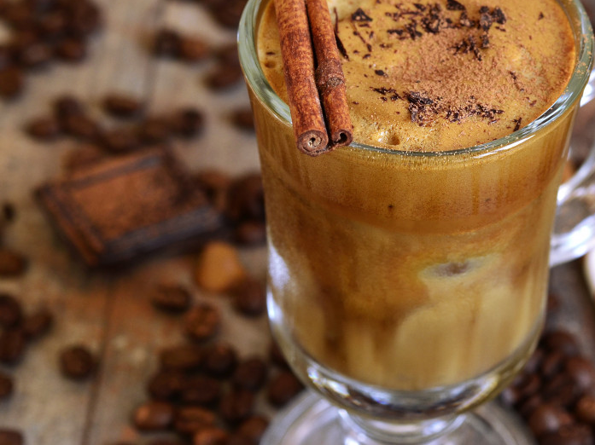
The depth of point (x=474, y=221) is 30.7 cm.
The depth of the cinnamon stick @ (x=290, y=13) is 29.9 cm.
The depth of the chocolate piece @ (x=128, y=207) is 43.5 cm.
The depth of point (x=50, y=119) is 45.8 cm.
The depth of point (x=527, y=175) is 30.7 cm.
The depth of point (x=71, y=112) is 46.1 cm.
